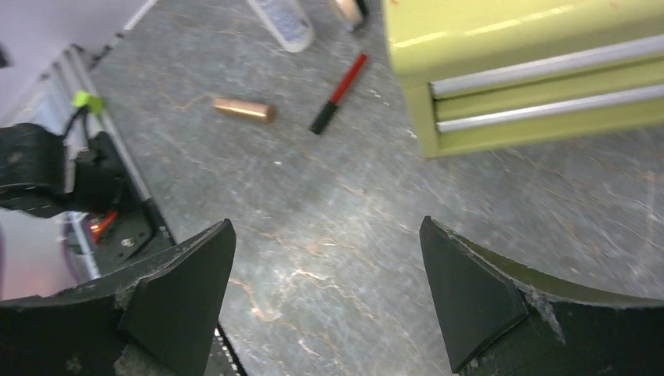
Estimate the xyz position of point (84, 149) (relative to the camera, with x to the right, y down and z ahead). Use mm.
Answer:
(-362, -59, 494)

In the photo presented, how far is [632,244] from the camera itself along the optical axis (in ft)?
0.849

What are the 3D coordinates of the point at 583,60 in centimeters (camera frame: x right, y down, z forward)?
(13.3, -6.7, 17.6)

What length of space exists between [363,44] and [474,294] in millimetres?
343

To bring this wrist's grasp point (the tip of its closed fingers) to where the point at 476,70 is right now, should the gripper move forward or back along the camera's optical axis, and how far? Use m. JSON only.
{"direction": "forward", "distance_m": 0.023}

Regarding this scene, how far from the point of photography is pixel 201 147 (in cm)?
43.0

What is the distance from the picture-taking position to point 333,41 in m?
0.393

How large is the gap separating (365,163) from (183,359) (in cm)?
27.4

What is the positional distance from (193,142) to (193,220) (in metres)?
0.103

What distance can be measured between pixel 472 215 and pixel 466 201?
0.014 metres

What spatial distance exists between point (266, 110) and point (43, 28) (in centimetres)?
45.7

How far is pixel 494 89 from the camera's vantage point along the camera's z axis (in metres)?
0.236

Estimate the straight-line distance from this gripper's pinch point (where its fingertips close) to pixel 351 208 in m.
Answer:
0.196

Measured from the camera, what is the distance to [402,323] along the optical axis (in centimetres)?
30.4

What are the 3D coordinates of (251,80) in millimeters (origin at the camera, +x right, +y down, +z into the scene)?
(-99, -137, 424)

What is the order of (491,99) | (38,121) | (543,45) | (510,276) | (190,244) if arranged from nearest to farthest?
(510,276)
(190,244)
(543,45)
(491,99)
(38,121)

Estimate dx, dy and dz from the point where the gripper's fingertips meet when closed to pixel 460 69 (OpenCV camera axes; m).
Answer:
(0.068, -0.077, 0.021)

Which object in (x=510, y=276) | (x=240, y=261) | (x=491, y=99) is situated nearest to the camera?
(x=510, y=276)

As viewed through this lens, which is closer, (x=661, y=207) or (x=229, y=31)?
(x=661, y=207)

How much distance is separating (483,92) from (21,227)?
0.663 meters

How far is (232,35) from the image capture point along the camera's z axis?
452 millimetres

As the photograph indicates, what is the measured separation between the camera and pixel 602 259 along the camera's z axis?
0.864 ft

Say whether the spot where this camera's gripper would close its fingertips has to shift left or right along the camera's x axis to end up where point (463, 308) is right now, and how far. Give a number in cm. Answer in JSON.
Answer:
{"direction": "right", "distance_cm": 4.2}

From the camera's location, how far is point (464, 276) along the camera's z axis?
10.1 centimetres

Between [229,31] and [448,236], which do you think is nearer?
[448,236]

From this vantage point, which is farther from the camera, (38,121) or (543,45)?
(38,121)

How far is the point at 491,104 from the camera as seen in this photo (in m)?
0.240
